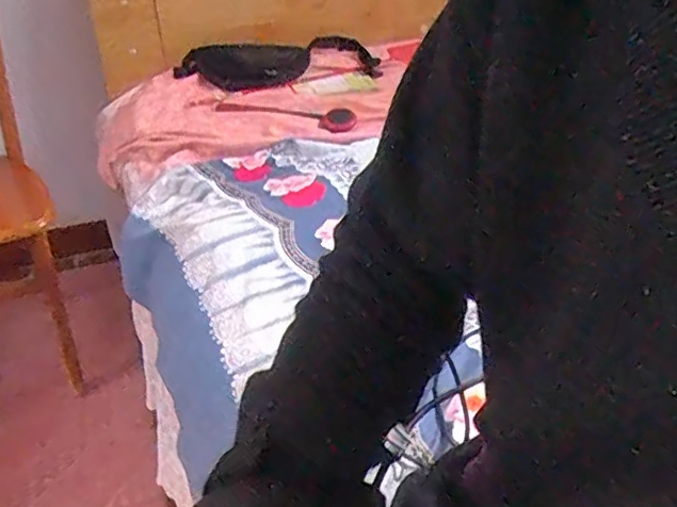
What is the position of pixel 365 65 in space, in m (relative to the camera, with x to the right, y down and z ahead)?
(0.064, -0.451, 1.568)

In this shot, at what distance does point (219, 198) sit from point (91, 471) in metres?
0.599

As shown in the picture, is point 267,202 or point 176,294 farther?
point 267,202

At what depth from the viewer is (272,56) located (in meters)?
1.495

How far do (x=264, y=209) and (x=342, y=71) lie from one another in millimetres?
625

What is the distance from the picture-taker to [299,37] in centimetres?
151.0

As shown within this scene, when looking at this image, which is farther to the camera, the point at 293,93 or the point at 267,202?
the point at 293,93

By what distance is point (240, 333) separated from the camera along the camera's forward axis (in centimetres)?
82.2

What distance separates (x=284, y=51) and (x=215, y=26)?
0.162 m

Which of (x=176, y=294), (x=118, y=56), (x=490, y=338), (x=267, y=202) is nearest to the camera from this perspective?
(x=490, y=338)

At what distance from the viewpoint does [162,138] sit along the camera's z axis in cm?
126.7

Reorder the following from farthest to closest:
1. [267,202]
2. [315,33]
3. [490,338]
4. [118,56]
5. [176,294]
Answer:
[315,33]
[118,56]
[267,202]
[176,294]
[490,338]

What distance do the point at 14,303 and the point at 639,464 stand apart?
4.959 feet

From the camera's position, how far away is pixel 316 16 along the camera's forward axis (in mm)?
1513

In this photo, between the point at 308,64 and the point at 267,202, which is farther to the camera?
the point at 308,64

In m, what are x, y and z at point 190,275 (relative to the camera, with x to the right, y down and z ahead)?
(-0.206, 0.030, 0.912)

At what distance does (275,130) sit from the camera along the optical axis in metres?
1.322

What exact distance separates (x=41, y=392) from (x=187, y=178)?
0.613 metres

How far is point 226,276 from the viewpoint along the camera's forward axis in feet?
2.984

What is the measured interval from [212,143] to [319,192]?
0.320 m

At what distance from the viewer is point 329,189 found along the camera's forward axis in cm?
103.4

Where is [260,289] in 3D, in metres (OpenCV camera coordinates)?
(-0.105, 0.048, 0.884)

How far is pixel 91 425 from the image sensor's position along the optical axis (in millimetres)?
1341
